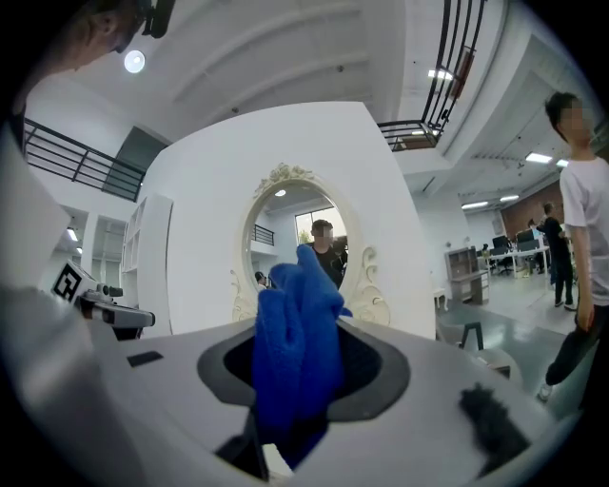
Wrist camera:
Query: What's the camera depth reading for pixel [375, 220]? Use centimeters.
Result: 49.0 centimetres
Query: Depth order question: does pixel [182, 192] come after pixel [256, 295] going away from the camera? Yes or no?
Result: Yes
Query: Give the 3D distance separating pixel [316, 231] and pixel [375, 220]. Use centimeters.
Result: 23.3 centimetres
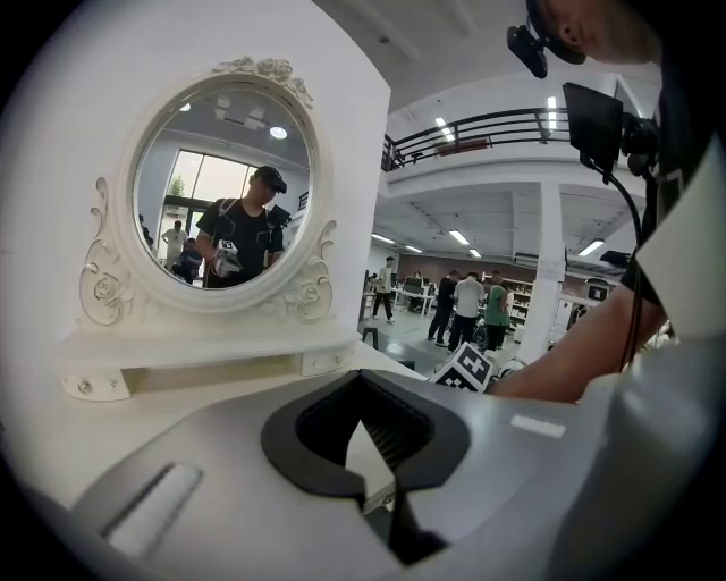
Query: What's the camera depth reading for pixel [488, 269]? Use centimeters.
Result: 473.7 centimetres
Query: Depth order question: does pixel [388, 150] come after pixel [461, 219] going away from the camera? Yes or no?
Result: No
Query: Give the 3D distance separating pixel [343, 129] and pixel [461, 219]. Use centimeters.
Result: 390.4 centimetres
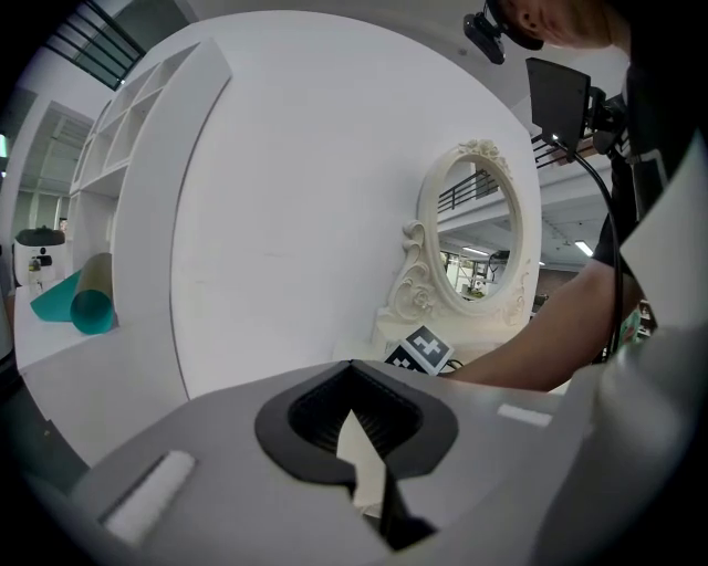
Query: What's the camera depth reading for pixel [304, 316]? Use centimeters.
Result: 53.5 centimetres
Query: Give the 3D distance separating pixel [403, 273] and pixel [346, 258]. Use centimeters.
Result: 18.4 centimetres
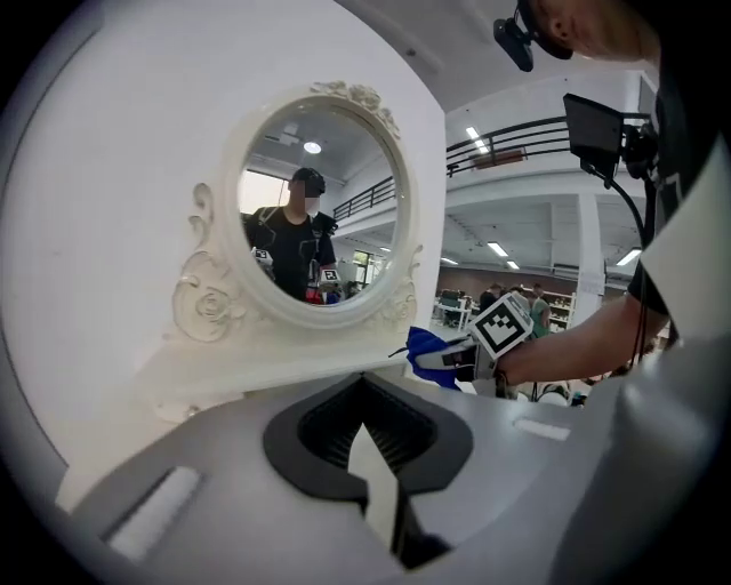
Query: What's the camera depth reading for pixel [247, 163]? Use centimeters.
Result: 27.0 centimetres
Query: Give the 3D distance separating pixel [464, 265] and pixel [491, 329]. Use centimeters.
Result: 564.8 centimetres
